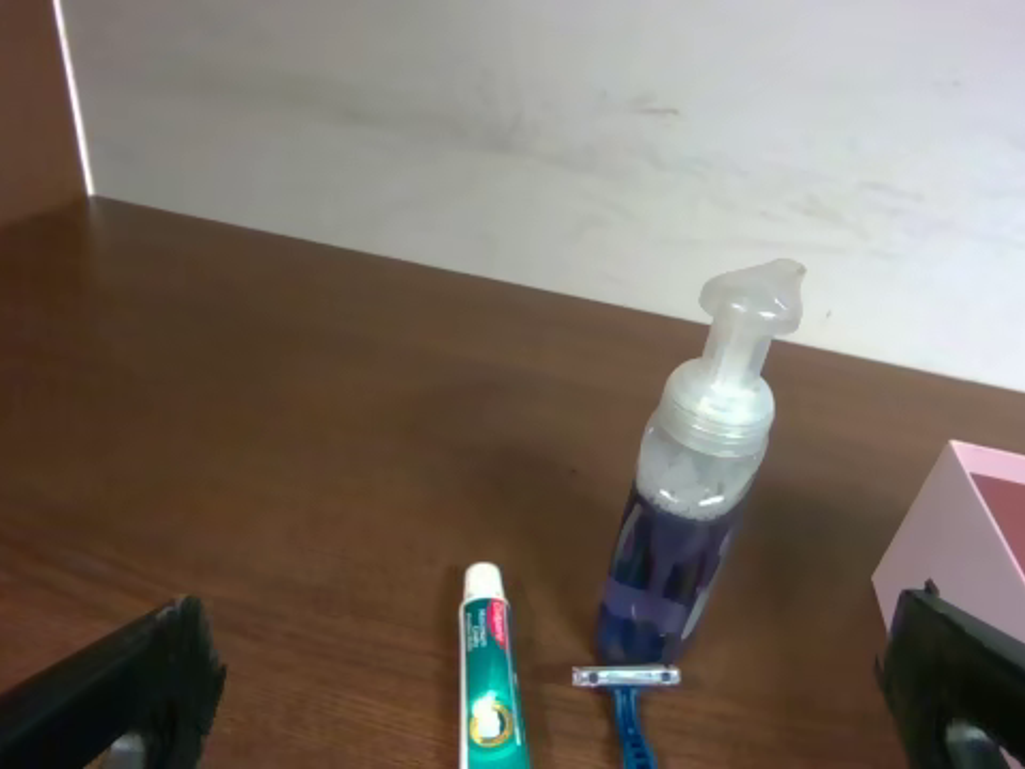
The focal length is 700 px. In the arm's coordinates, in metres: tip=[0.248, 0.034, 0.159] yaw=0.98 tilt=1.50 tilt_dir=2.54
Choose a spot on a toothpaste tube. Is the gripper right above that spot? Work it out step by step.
Toothpaste tube: at (492, 708)
Where the gripper would land: below the picture
Error right in the picture ≈ 0.002 m
Error up in the picture ≈ 0.094 m
Picture right, in the arm's axes = (cos(yaw), sin(yaw)) = (cos(0.98), sin(0.98)) = (0.557, 0.830)
Picture up, in the arm's axes = (-sin(yaw), cos(yaw)) = (-0.830, 0.557)
Move = error right · picture right + error up · picture up = 0.002 · (0.557, 0.830) + 0.094 · (-0.830, 0.557) = (-0.077, 0.054) m
New position = tip + move = (0.248, 0.034) + (-0.077, 0.054) = (0.171, 0.088) m
Length of the move = √((-0.077)² + 0.054²) = 0.094 m
Lined up (within 0.02 m)? 0.094 ≥ 0.02, so no
